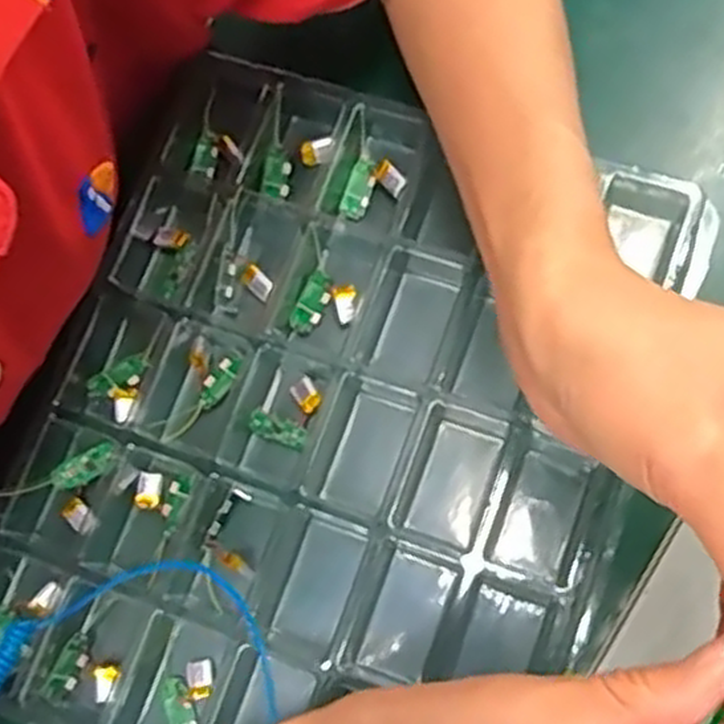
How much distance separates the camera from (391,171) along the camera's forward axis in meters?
0.392

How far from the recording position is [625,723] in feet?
0.648

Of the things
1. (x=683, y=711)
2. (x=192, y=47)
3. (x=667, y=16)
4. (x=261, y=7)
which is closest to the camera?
(x=683, y=711)

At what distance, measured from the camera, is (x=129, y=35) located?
1.114 feet

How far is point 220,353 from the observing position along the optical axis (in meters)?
0.394

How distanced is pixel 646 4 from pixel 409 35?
13.0 centimetres

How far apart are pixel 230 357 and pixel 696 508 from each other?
235mm

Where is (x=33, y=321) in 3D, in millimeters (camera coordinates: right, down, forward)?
(-119, -14, 328)

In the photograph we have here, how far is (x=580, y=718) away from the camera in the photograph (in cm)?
20.1

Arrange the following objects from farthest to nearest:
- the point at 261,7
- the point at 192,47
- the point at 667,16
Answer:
the point at 667,16 → the point at 192,47 → the point at 261,7

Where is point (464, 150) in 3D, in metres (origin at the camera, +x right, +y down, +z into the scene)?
(0.035, -0.071, 0.306)

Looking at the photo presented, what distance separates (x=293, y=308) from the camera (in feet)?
1.287

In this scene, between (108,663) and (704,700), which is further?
(108,663)

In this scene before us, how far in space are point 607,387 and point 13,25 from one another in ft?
0.582

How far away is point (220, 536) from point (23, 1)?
216mm

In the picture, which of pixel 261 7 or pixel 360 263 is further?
pixel 360 263

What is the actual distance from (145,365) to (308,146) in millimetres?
122

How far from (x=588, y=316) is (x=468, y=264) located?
142 mm

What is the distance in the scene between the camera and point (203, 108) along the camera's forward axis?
0.421 meters

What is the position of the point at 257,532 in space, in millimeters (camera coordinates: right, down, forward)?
(-43, 72, 372)

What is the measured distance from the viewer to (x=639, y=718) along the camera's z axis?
0.197m

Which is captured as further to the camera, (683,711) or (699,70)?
(699,70)

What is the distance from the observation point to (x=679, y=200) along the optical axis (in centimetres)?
36.4
